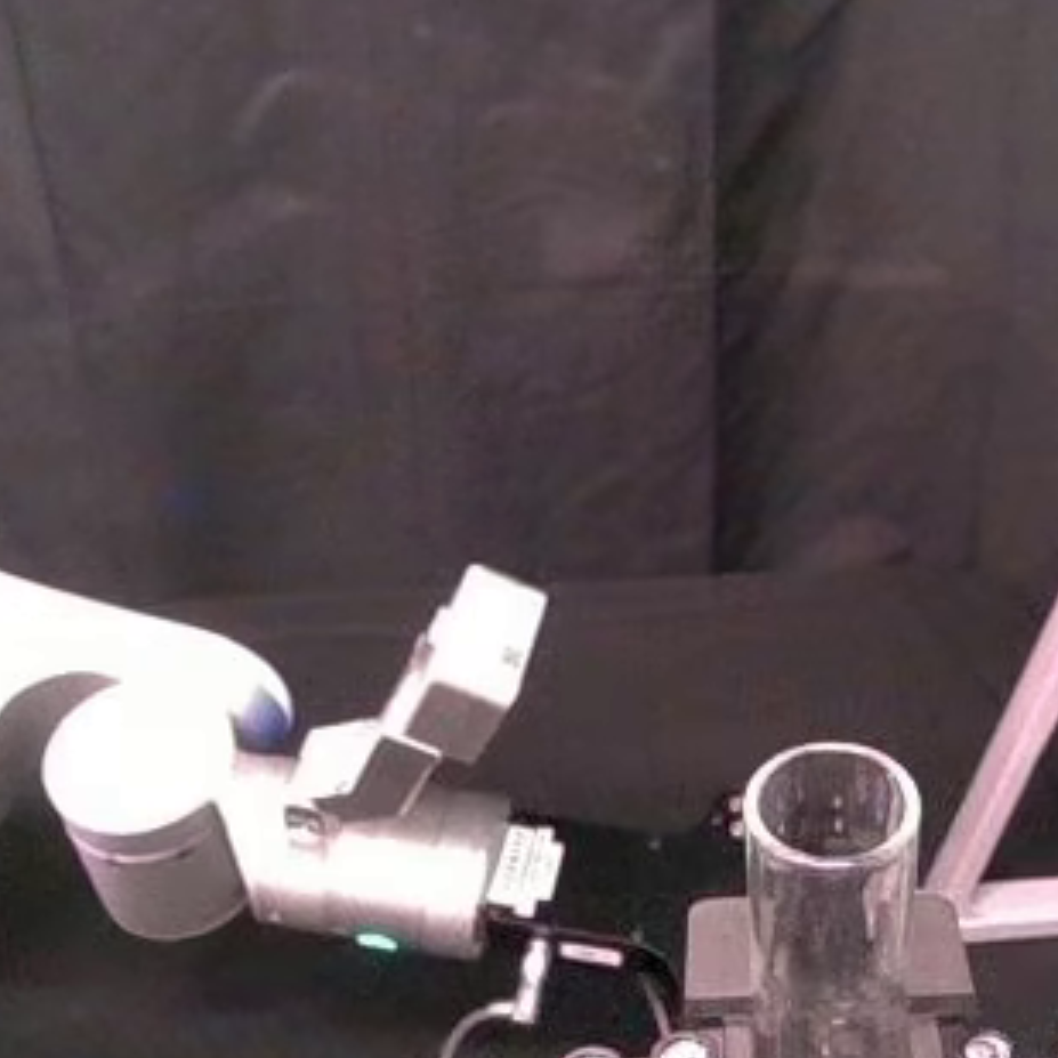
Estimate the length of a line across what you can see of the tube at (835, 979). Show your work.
Actual size: about 1.8 cm
Opposite edges: (754, 979), (902, 979)
Size in pixels = 902 - 754 = 148 px
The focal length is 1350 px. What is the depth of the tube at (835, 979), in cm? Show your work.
Depth = focal length * actual size / size in pixels = 1350 * 1.8 / 148 = 16.4 cm
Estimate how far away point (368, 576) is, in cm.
88.4
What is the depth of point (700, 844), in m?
0.482
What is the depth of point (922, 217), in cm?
83.5
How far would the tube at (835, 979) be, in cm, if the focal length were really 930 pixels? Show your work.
Depth = focal length * actual size / size in pixels = 930 * 1.8 / 148 = 11.3 cm
